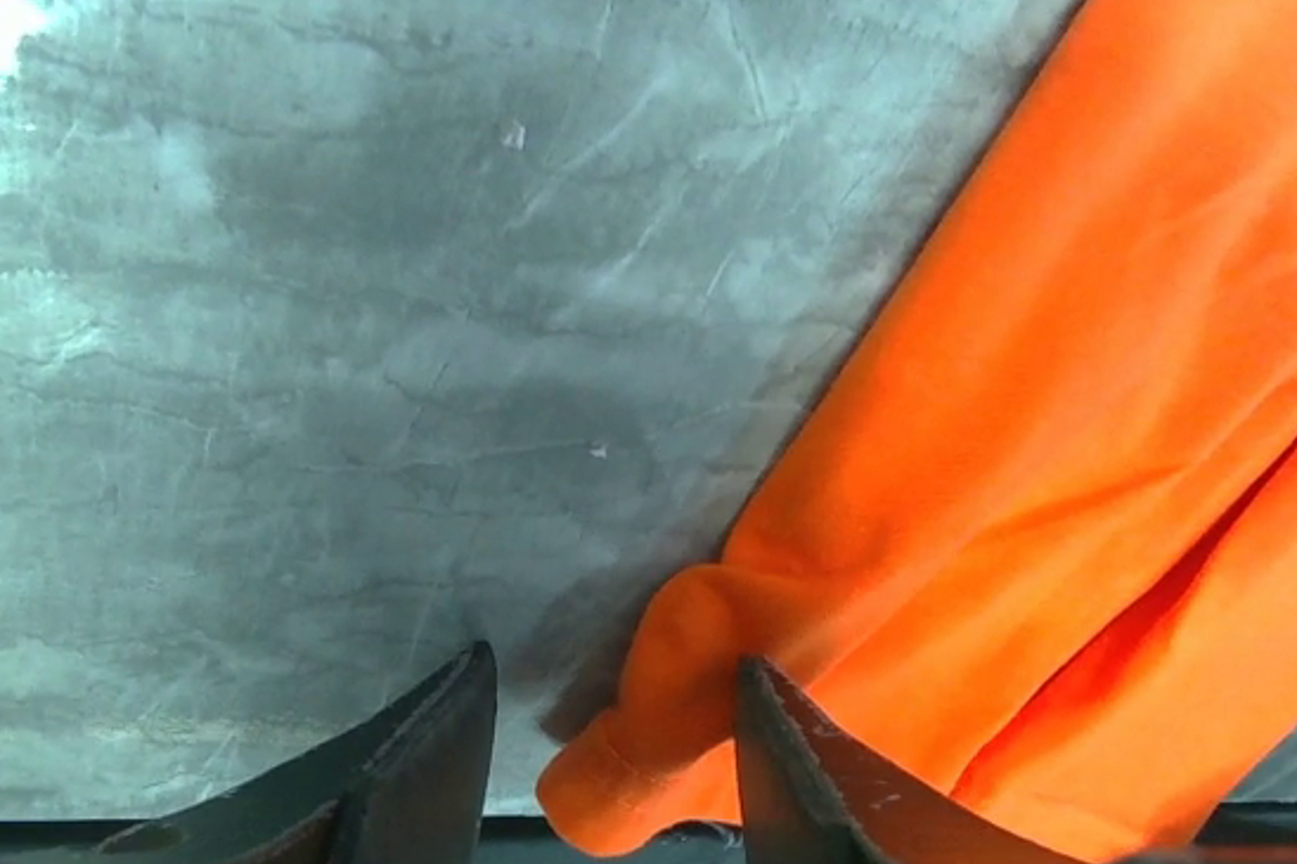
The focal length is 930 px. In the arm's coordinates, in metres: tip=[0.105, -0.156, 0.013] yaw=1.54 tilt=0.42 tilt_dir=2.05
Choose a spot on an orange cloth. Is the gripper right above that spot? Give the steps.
Orange cloth: at (1073, 543)
Going straight down, the gripper lands at: (609, 666)
Gap right in the picture: about 0.085 m
Gap up in the picture: about 0.008 m
Picture right, in the arm's axes = (cos(yaw), sin(yaw)) = (cos(1.54), sin(1.54)) = (0.031, 1.000)
Picture up, in the arm's axes = (-sin(yaw), cos(yaw)) = (-1.000, 0.031)
Move = gap right * picture right + gap up * picture up = 0.085 * (0.031, 1.000) + 0.008 * (-1.000, 0.031) = (-0.005, 0.085) m
New position = tip + move = (0.105, -0.156) + (-0.005, 0.085) = (0.100, -0.071) m
Distance to move = sqrt((-0.005)^2 + 0.085^2) = 0.085 m
Lined up (within 0.02 m)? 0.085 >= 0.02, so no
